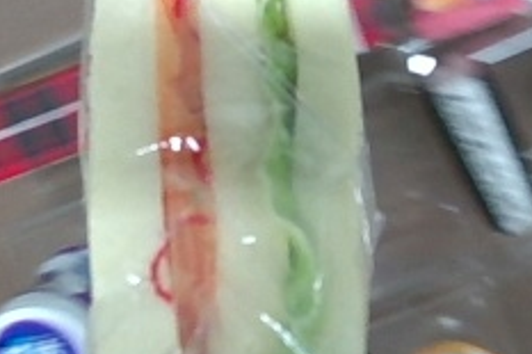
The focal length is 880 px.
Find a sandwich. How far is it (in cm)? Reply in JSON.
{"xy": [224, 108], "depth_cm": 15.5}
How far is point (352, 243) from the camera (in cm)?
14.5
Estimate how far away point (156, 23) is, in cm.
16.7
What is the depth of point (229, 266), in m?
0.137
